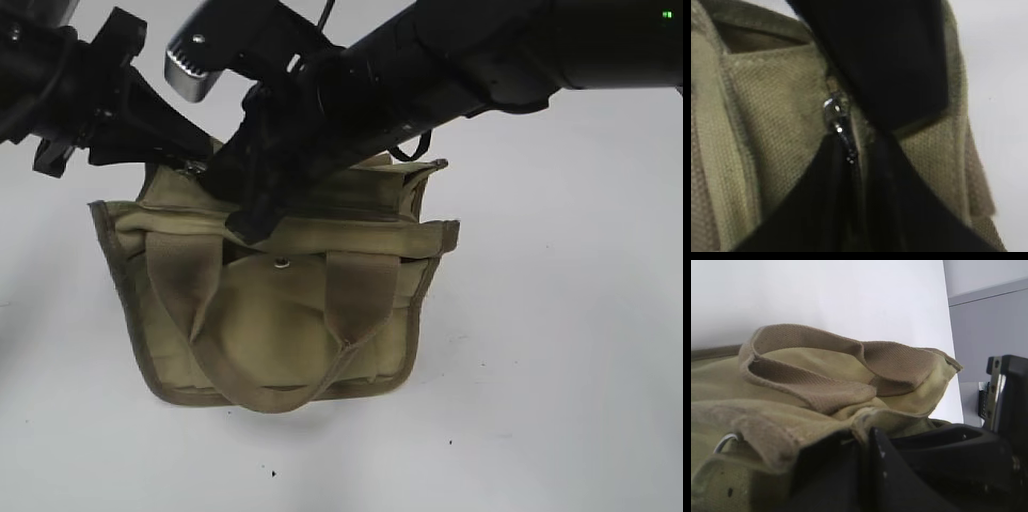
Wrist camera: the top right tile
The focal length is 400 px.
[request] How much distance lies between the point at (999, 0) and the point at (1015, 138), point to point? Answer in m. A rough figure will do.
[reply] Looks like 0.13 meters.
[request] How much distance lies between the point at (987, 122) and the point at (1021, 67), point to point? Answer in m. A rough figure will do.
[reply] Looks like 0.06 meters.
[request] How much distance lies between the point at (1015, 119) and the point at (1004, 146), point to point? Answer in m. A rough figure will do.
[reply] Looks like 0.03 meters.
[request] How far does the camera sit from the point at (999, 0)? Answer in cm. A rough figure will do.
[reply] Its depth is about 36 centimeters.
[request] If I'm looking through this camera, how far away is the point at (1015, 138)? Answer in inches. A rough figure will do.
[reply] Looks like 13 inches.
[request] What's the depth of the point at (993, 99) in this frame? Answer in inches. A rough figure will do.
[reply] 13 inches.
